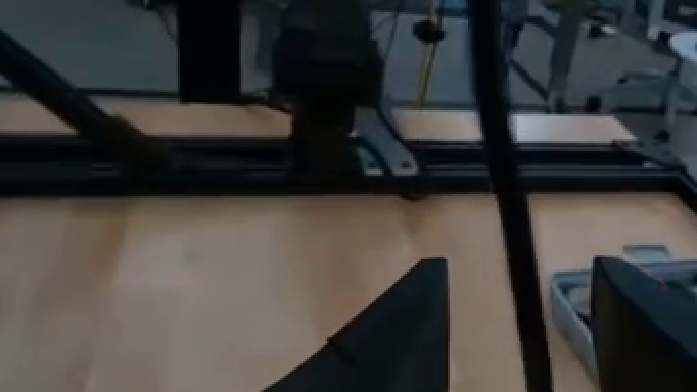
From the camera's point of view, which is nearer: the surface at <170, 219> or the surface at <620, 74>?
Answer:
surface at <170, 219>
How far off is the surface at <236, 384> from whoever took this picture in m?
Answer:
0.401
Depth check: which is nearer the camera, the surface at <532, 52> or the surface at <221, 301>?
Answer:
surface at <221, 301>
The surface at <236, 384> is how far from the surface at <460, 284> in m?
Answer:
0.177
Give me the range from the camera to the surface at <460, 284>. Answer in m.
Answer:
0.489
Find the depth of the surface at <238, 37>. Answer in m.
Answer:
0.965
